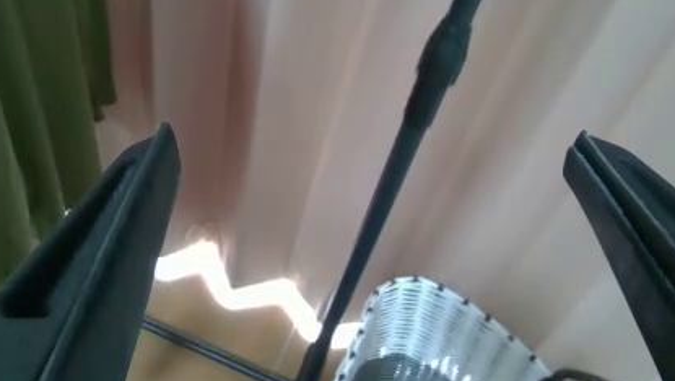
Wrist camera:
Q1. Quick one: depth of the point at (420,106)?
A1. 41.7 centimeters

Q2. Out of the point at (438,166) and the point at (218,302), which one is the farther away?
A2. the point at (218,302)

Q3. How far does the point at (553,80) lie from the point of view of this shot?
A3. 66.0 centimeters

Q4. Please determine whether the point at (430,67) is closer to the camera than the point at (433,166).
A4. yes

